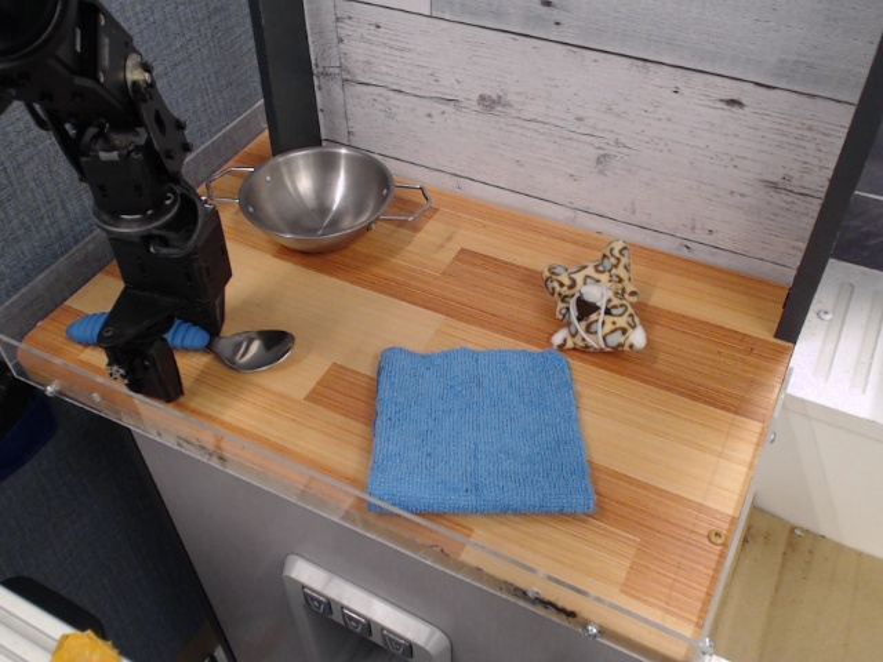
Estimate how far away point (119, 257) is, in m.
0.406
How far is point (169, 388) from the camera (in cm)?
43.9
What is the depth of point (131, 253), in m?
0.401
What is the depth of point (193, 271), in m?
0.400
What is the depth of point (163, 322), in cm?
43.7
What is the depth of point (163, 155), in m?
0.369
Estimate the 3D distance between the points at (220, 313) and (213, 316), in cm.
0.6
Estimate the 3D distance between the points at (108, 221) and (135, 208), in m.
0.014
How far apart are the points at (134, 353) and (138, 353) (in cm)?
0.3
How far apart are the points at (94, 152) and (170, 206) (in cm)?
4.2
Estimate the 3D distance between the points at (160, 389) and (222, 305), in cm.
7.0
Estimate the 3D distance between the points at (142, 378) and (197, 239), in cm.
9.9
